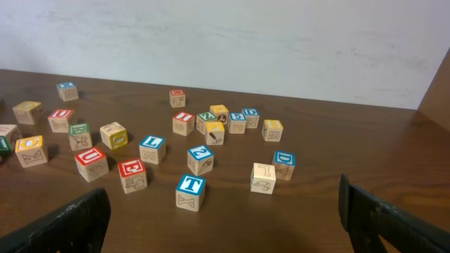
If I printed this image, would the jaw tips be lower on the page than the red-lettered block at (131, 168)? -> Yes
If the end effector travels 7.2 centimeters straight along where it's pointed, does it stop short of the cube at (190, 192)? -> Yes
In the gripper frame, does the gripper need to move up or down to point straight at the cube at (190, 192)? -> Down
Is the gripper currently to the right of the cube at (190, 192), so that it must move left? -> Yes
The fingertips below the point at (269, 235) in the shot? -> No
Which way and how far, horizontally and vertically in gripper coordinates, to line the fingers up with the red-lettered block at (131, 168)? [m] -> Left: 0.120 meters, down: 0.103 meters
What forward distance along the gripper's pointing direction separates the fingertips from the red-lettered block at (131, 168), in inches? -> 6.9 inches
